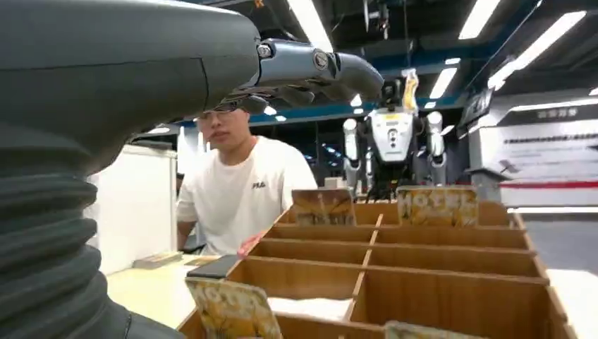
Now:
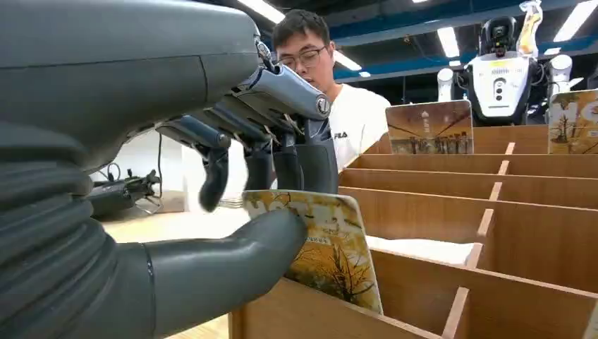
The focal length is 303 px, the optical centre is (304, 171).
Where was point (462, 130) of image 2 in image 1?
[346, 208]
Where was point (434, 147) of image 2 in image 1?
[329, 220]
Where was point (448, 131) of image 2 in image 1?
[337, 208]
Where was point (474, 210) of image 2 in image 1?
[352, 273]
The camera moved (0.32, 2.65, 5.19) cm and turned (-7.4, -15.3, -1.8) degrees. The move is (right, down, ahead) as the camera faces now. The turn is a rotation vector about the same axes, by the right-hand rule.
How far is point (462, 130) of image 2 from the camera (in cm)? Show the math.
In image 1: (346, 208)
Lens distortion: small
Without the rotation = (346, 208) rotated by (7.4, 15.3, 1.8) degrees = (433, 172)
Shift in y = 172 - 130 = 42 px
Pixels from centre = 172 - 171 = 1 px
Depth = (focal length * move down - pixels from centre * move ahead) / shift = (303 * 2.65 - 1 * 5.19) / 42 = (802.95 - 5.19) / 42 = 797.76 / 42 = 19.0 cm
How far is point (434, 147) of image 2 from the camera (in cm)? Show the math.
In image 1: (329, 220)
Lens distortion: small
Without the rotation = (329, 220) rotated by (7.4, 15.3, 1.8) degrees = (413, 184)
Shift in y = 184 - 147 = 37 px
Pixels from centre = 184 - 171 = 13 px
Depth = (focal length * move down - pixels from centre * move ahead) / shift = (303 * 2.65 - 13 * 5.19) / 37 = (802.95 - 67.47) / 37 = 735.48 / 37 = 19.9 cm
